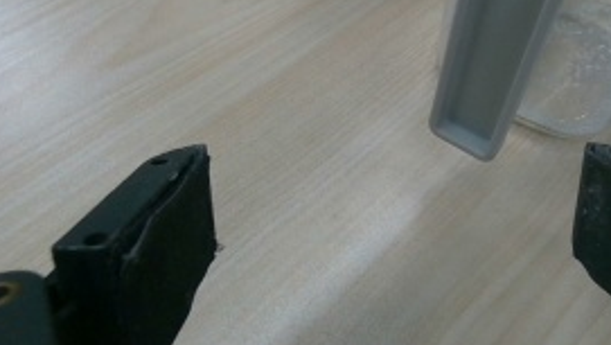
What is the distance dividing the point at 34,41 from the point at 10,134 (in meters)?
0.049

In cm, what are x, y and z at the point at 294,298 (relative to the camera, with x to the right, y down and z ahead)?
(-0.3, 3.5, 14.1)

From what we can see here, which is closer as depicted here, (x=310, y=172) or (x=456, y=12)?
(x=456, y=12)

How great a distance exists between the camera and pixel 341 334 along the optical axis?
5.32 inches

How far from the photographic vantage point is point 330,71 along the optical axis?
18.9 centimetres

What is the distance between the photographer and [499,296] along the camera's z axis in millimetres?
137

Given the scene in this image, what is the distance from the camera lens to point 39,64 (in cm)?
20.0

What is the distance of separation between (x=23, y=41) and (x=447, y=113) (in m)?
0.175

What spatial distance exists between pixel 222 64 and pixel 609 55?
0.136 metres

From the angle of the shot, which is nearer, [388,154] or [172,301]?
[172,301]

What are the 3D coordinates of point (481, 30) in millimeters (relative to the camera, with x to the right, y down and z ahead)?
(42, -34, 112)

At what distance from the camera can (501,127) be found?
12.4cm

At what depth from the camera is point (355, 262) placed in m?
0.146

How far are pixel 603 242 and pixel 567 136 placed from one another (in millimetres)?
88

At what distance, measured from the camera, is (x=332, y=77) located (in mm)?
187

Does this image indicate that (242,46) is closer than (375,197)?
No

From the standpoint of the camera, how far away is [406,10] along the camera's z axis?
0.207 m

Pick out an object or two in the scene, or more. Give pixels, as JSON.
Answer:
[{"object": "glass jar", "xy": [600, 34]}]
